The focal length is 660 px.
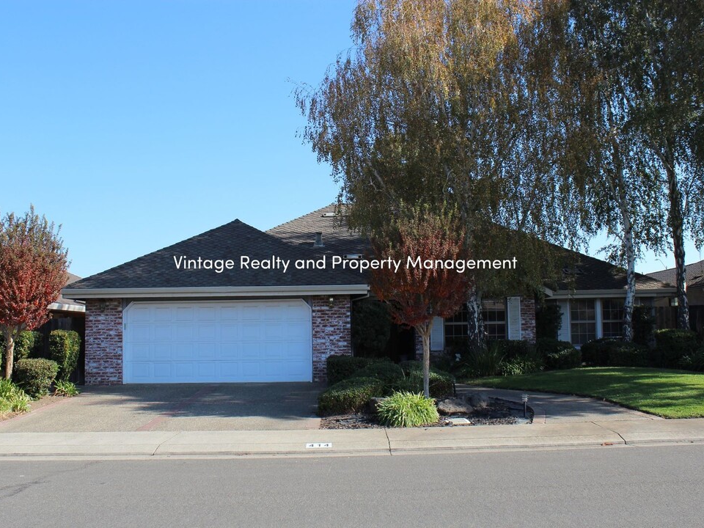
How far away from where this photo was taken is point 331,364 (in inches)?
638

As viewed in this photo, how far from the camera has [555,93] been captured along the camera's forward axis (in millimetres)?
17775

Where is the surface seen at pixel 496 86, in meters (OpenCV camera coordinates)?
(3.83, -4.70, 17.40)

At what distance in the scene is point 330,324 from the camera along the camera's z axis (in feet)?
57.9

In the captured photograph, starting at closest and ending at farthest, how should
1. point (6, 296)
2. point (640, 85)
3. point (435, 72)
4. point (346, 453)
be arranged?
1. point (346, 453)
2. point (6, 296)
3. point (435, 72)
4. point (640, 85)

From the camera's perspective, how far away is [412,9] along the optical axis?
17.9m

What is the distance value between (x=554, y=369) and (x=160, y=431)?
1306 cm

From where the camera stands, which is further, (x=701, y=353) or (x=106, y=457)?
(x=701, y=353)

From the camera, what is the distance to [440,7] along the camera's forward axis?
1771cm

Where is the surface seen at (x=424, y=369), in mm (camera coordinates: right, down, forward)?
(1413, 2052, 12726)

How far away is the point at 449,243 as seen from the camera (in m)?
12.1

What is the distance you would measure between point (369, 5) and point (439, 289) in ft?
33.2

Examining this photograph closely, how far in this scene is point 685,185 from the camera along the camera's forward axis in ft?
69.1

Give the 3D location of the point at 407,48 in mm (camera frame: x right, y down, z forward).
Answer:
(1445, -5619, 17156)

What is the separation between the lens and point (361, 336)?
747 inches

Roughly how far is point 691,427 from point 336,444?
593cm

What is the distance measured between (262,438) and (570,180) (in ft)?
37.5

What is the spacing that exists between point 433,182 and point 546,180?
309 centimetres

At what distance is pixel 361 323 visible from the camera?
19035 mm

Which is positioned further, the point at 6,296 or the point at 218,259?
the point at 218,259

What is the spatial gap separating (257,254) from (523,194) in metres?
7.69

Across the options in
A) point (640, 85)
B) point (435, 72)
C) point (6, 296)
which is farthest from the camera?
point (640, 85)

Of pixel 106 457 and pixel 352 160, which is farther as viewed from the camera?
pixel 352 160
